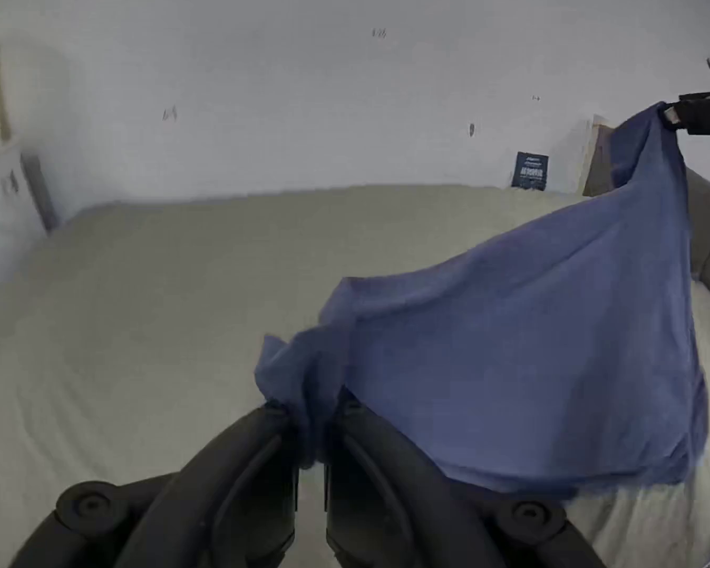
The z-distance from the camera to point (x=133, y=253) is 0.55 m.
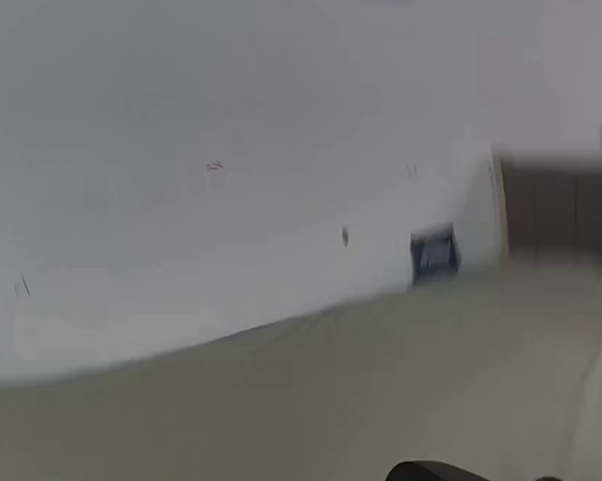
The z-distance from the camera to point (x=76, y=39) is 0.94 m.
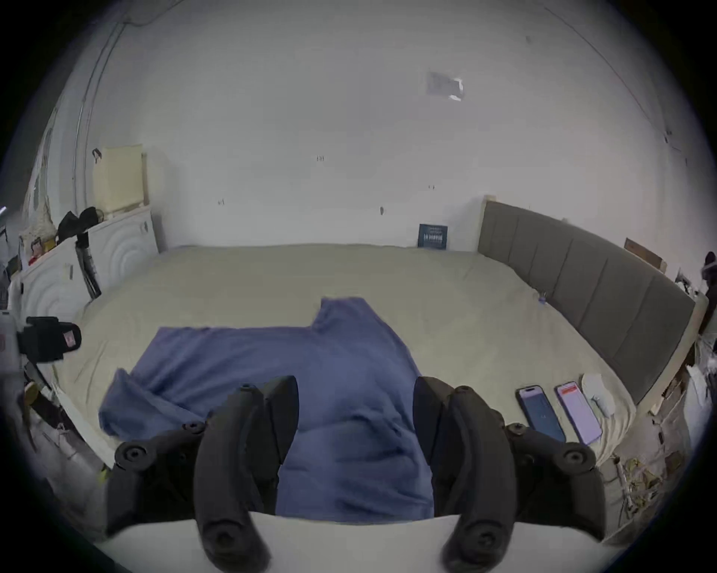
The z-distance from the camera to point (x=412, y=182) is 1.04 m.
